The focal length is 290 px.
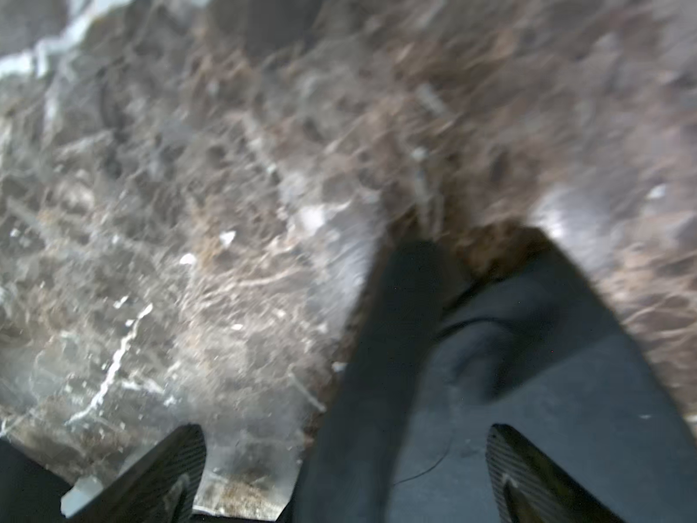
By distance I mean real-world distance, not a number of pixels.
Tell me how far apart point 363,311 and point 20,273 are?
8.97 inches

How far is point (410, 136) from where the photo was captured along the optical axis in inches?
3.39

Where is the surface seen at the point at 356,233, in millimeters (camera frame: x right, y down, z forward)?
(3, -9, 108)

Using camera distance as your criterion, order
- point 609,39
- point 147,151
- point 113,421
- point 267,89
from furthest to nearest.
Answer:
point 113,421
point 147,151
point 267,89
point 609,39

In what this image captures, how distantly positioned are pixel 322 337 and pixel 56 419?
433 mm

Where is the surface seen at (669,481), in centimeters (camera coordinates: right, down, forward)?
(13.3, 8.5, 12.3)

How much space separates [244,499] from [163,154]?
0.35m

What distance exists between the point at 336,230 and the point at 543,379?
96 mm

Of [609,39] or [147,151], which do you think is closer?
[609,39]

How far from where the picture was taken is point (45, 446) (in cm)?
44.0

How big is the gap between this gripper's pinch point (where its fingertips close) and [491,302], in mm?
66

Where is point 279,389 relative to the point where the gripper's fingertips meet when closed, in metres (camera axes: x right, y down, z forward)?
(-0.041, 0.021, 0.084)

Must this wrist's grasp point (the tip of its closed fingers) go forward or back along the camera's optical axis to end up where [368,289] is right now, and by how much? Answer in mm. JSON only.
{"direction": "forward", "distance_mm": 26}

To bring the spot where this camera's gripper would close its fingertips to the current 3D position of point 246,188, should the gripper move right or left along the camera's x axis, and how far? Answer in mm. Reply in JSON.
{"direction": "left", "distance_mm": 36}

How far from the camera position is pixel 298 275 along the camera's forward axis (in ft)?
0.41

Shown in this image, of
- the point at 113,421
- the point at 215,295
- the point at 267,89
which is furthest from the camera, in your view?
the point at 113,421

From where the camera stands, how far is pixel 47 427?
0.38 m

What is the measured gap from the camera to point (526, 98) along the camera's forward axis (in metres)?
0.07

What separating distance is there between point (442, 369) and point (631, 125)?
0.310ft

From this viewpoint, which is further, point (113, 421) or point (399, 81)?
point (113, 421)

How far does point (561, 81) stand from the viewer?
0.07m

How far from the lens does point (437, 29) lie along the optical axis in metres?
0.07

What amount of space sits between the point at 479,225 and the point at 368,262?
4.0 cm

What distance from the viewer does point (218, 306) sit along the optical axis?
0.15 m

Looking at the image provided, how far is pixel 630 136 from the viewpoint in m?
0.07

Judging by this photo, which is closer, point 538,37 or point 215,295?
point 538,37

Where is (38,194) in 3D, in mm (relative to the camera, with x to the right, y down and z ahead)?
(-152, -31, 140)
